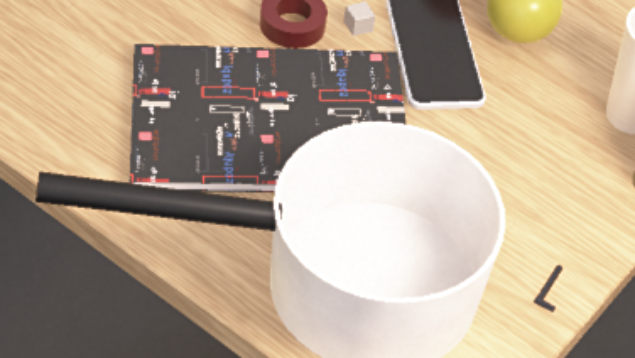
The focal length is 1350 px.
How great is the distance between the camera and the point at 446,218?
1086mm

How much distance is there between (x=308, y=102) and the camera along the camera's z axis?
3.829 ft

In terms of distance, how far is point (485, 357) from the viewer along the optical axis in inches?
40.32

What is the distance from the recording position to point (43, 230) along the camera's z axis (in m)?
1.998

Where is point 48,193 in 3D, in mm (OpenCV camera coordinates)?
(-185, 10, 937)

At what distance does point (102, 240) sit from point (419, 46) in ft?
1.139

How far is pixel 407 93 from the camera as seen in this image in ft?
3.911

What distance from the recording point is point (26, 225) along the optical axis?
2002 mm

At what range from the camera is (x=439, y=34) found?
124.2 cm

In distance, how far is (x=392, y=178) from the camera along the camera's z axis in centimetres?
108.5

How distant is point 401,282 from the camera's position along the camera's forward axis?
1058 mm

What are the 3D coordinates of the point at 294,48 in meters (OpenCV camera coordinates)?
(-0.020, -0.117, 1.224)

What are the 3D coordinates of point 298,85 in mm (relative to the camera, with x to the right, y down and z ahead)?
(-17, -81, 1179)
